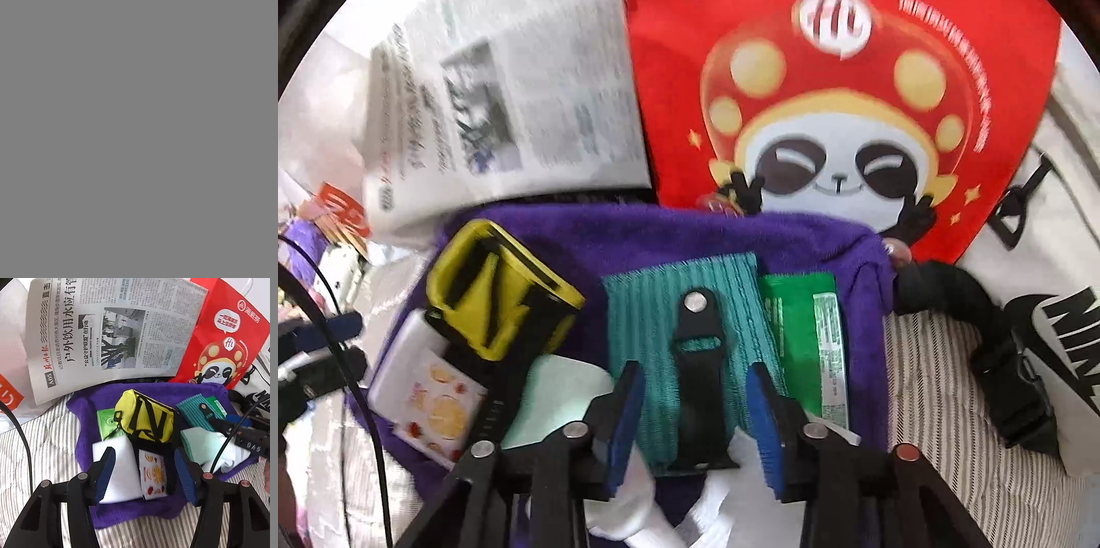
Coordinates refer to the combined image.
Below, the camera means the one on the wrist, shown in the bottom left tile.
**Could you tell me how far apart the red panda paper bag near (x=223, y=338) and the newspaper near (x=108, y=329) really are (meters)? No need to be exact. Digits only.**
0.22

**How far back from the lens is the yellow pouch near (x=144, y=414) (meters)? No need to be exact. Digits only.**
0.21

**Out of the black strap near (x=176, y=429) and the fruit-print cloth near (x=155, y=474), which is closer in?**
fruit-print cloth

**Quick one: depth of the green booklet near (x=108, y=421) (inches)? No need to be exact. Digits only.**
8

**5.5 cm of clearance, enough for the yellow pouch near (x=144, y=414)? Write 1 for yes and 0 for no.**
0

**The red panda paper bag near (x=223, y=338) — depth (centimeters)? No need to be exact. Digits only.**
21

